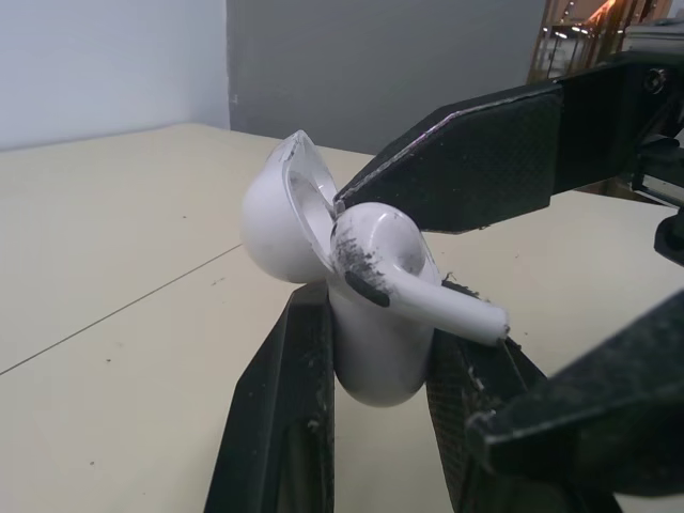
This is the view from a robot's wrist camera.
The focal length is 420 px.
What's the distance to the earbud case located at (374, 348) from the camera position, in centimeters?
7.1 centimeters
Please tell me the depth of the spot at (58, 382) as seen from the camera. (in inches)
7.7 inches
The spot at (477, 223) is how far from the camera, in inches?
3.5 inches
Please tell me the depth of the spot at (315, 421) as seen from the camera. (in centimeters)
5.7 centimeters
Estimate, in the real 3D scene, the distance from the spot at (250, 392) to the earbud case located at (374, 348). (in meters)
0.021 meters
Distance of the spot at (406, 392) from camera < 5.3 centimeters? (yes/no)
No
